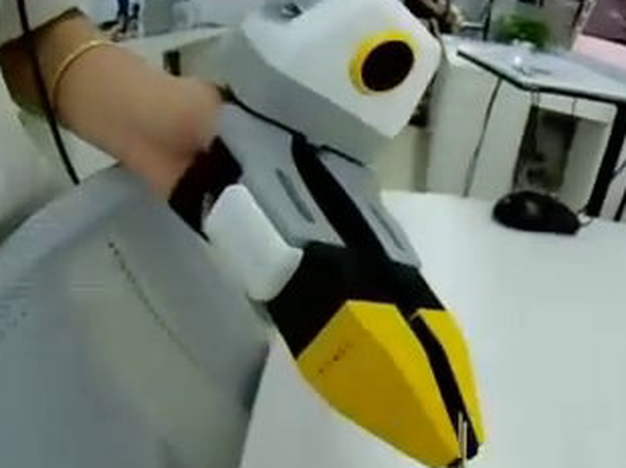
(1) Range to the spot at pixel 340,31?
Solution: That's 13.6 cm.
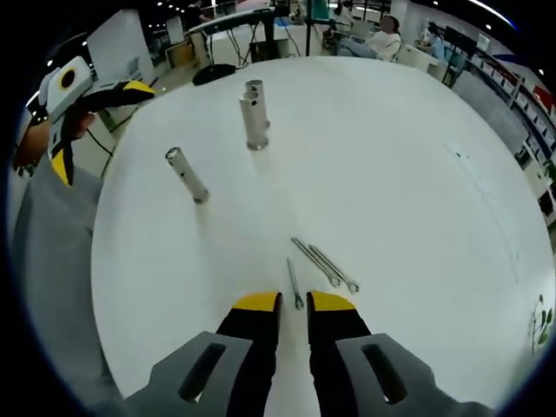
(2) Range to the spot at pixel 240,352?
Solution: That's 5.2 cm.
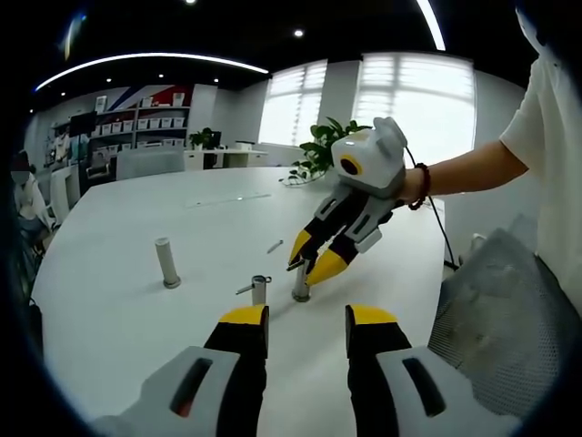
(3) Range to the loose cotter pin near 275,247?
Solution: That's 34.7 cm.
